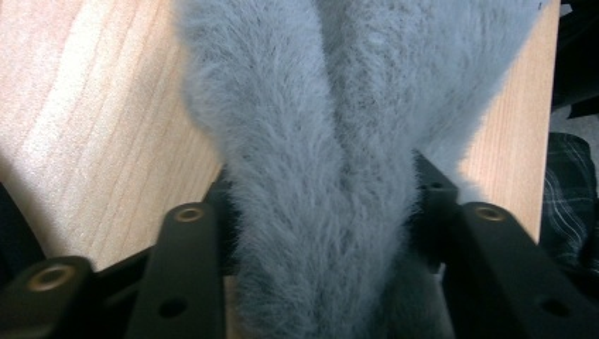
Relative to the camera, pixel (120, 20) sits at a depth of 10.2 cm.
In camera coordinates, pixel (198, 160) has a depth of 10.4 cm.
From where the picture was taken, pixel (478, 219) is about 7.0 cm away.
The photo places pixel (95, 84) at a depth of 9.7 cm.
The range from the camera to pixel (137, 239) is 9.5 cm.
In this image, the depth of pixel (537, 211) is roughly 15.2 cm.
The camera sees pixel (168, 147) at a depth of 10.2 cm.
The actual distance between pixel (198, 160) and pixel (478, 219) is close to 8.4 cm.
